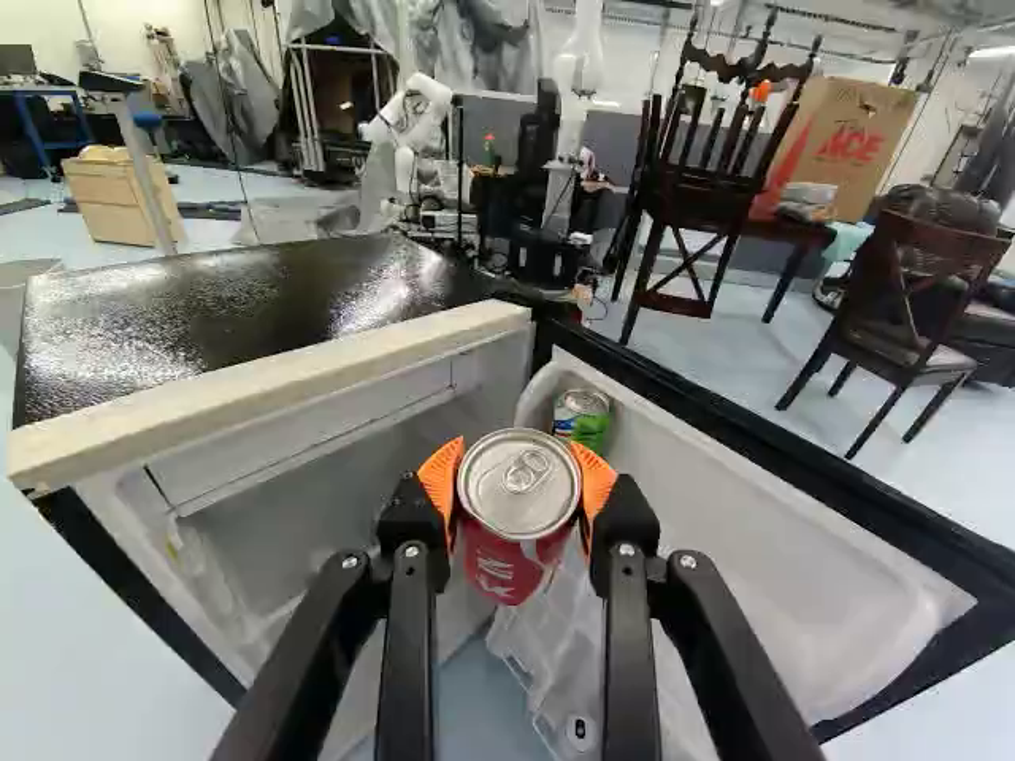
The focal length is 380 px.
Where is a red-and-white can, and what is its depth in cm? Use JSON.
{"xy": [519, 474], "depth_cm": 17.6}
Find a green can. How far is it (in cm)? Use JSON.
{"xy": [582, 408], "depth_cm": 40.4}
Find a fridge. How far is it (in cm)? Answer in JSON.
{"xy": [227, 479], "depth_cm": 34.7}
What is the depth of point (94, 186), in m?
2.479
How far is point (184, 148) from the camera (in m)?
5.688
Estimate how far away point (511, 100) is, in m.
3.015
